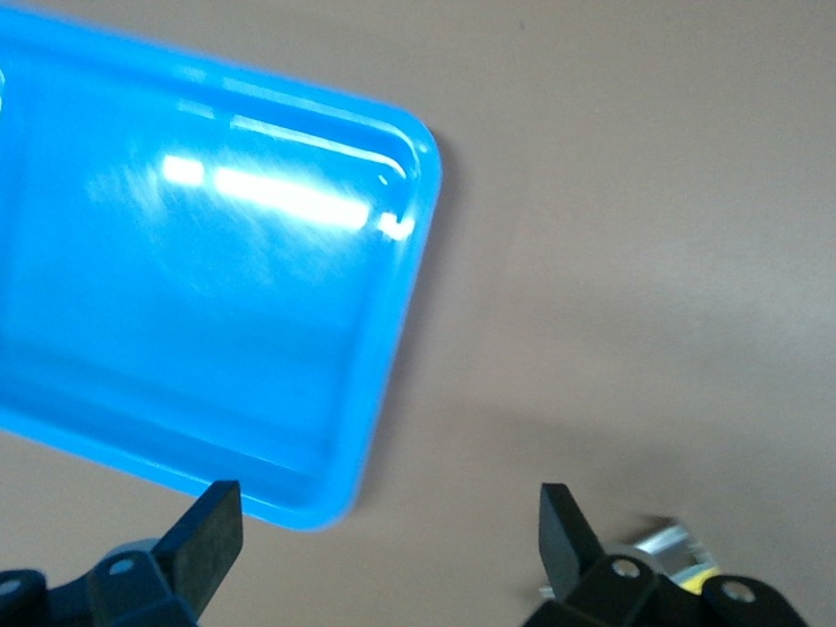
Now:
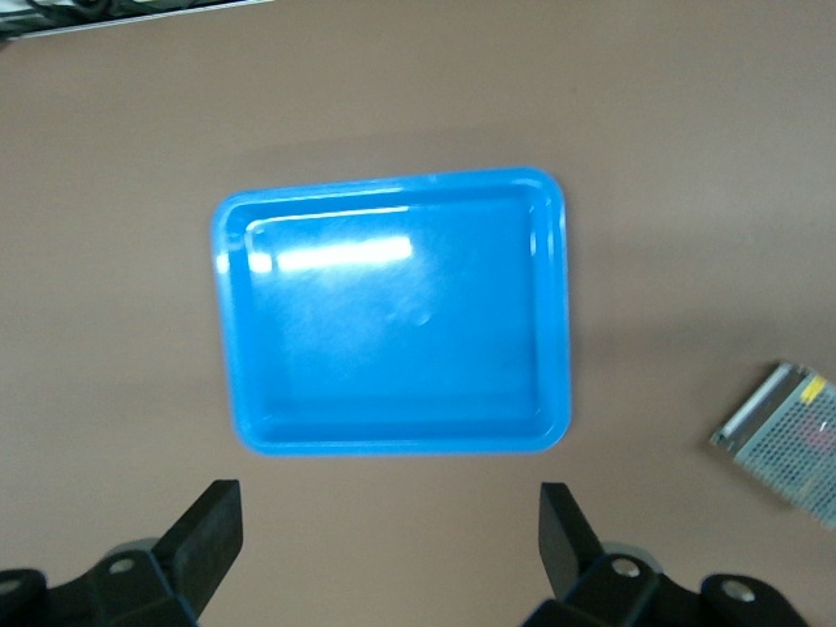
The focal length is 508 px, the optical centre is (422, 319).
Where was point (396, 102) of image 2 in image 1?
out of view
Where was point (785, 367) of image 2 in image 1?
[677, 533]
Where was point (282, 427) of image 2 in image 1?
out of view
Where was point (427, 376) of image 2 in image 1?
[182, 369]
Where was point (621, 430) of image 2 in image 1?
[426, 537]
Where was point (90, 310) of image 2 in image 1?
out of view
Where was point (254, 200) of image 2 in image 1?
out of view
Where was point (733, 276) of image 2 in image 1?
[653, 378]
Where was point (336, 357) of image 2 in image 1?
[62, 295]
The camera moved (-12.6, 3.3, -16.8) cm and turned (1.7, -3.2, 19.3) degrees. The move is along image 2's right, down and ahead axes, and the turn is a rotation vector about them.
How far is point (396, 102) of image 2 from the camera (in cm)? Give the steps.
In image 1: out of view, so can't triangulate
Estimated depth ≈ 47.9 cm
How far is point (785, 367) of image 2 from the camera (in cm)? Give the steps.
In image 1: (677, 533)
Lens distortion: small
Corrected for the turn = (677, 533) rotated by (-1.7, 3.2, -19.3) degrees = (779, 452)
Disparity in y = 452 - 367 = 85 px
Pixels from centre = 452 - 319 = 133 px
Depth = (focal length * move down - pixels from centre * move ahead) / disparity = (508 * 3.3 - 133 * (-16.8)) / 85 = (1676.4 - (-2234.4)) / 85 = 3910.8 / 85 = 46.0 cm
